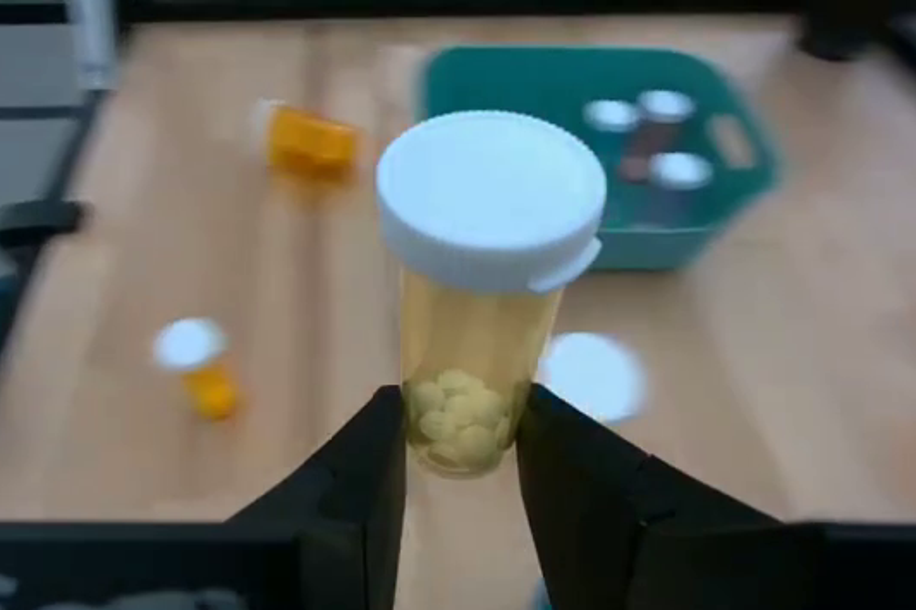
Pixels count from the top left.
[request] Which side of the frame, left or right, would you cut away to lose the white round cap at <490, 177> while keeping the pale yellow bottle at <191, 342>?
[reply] right
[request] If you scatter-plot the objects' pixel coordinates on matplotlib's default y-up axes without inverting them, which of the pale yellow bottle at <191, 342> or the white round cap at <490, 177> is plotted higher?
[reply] the pale yellow bottle
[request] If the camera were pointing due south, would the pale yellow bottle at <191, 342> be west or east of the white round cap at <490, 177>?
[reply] east
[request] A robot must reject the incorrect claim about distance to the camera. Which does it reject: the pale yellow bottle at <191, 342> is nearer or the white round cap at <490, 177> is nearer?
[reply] the pale yellow bottle is nearer
